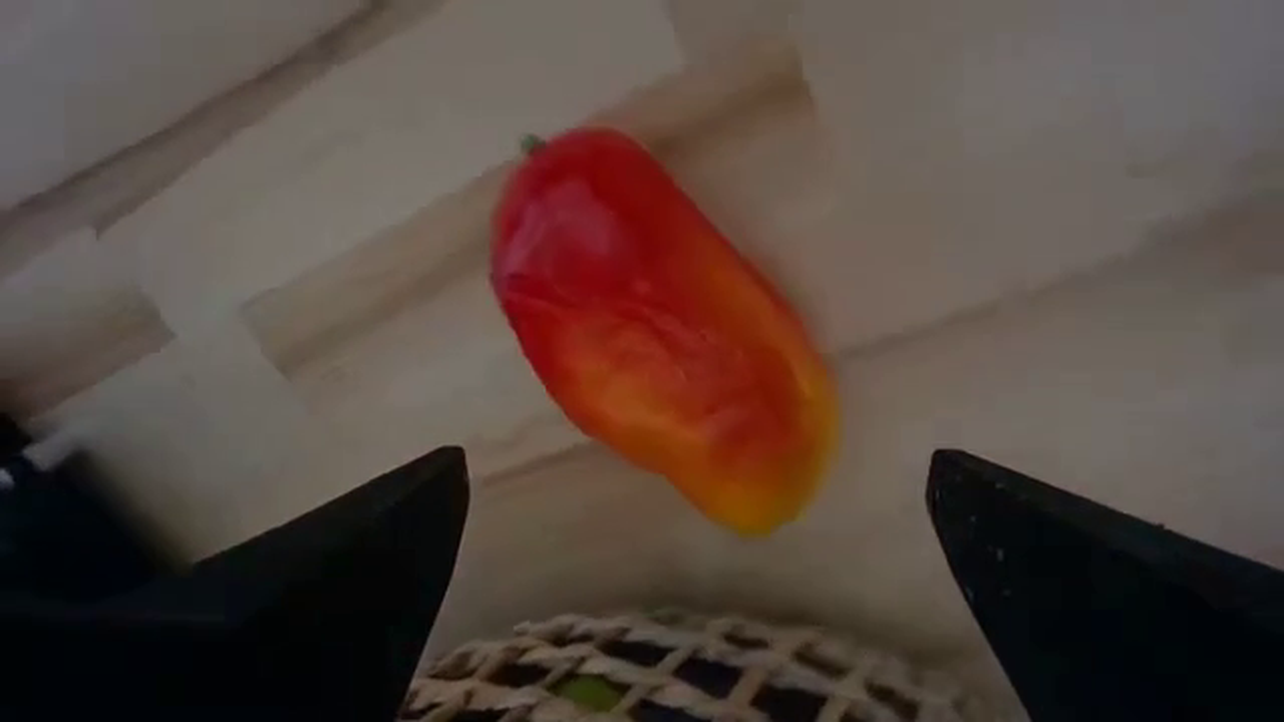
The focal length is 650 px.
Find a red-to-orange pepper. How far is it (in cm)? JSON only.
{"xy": [667, 343], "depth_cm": 15.0}
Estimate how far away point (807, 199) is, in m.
0.18
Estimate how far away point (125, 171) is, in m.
0.21
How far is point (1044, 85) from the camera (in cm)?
16.1
